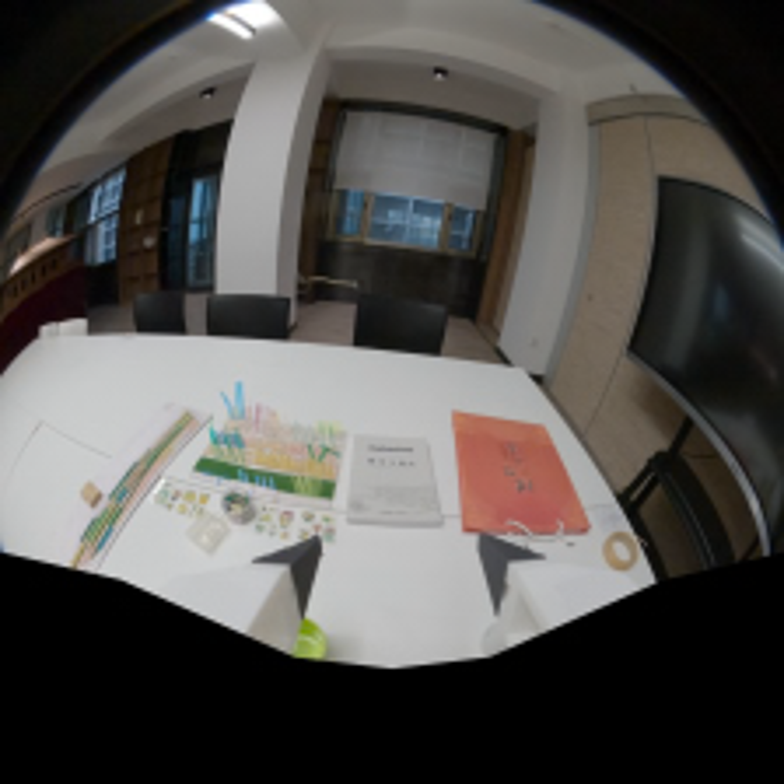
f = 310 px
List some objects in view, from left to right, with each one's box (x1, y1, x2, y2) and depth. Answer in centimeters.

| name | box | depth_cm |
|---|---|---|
| black chair | [133, 290, 186, 336] | 150.2 |
| sticker sheet | [150, 480, 336, 553] | 47.2 |
| colorful illustrated card | [192, 382, 346, 504] | 59.0 |
| black chair | [206, 294, 290, 340] | 138.8 |
| tape roll | [220, 490, 256, 525] | 45.0 |
| green round object | [294, 620, 326, 662] | 29.5 |
| white window blind | [336, 112, 497, 210] | 339.6 |
| white book | [346, 434, 444, 528] | 58.2 |
| black chair | [354, 294, 448, 357] | 166.3 |
| orange paper bag | [452, 413, 592, 536] | 64.3 |
| tape roll | [602, 532, 640, 570] | 46.0 |

